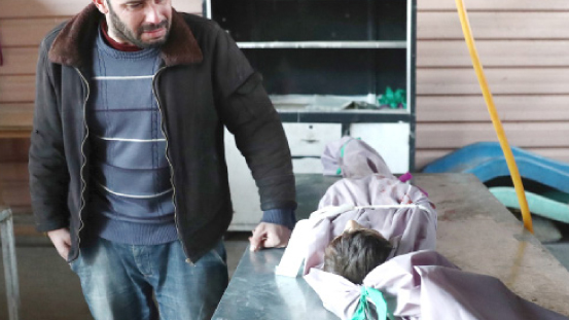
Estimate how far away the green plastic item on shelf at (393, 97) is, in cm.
415.6
